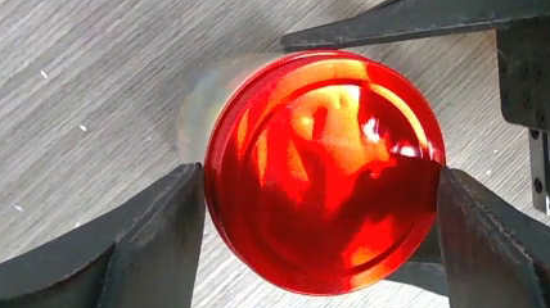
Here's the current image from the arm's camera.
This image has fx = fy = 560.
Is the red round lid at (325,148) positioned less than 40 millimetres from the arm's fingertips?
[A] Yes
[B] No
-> [A] Yes
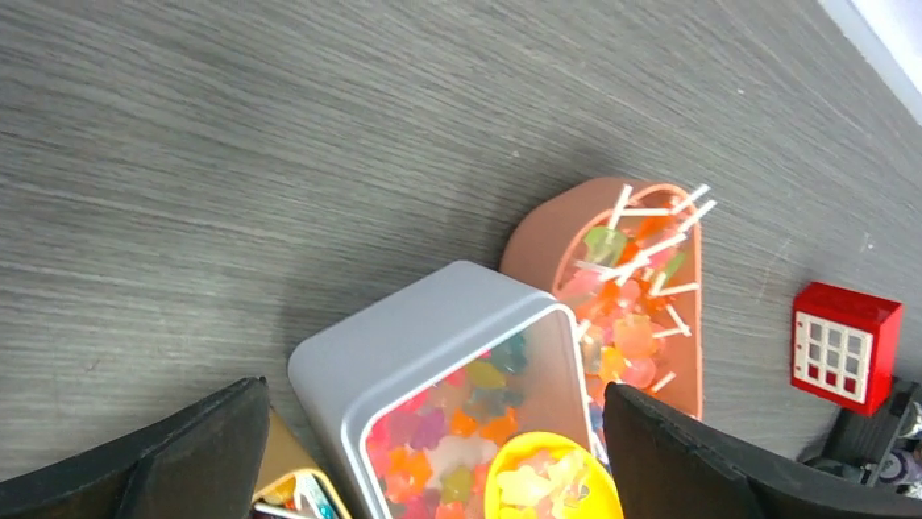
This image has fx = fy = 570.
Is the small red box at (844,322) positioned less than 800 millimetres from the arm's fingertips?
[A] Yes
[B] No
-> [A] Yes
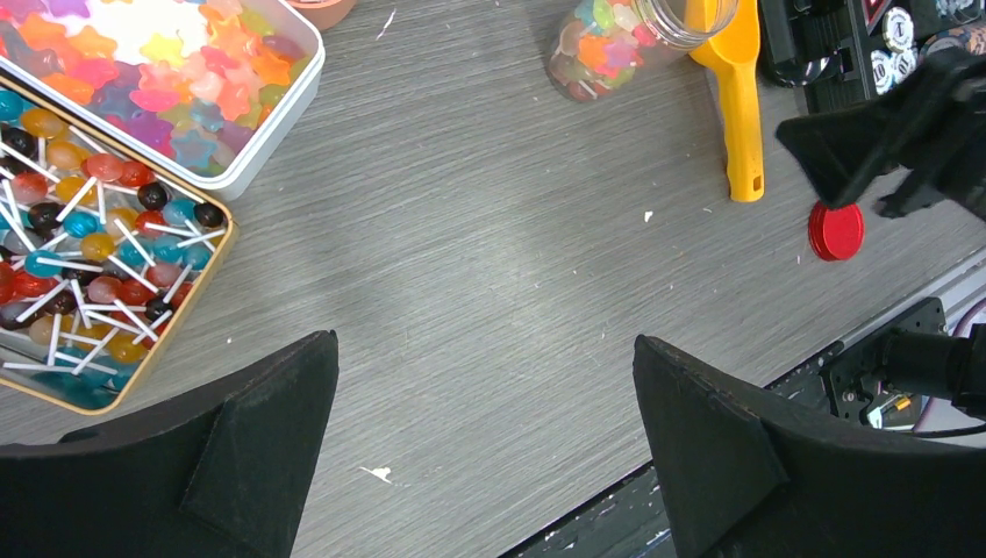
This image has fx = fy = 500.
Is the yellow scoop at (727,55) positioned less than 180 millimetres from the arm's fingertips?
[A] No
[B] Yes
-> [A] No
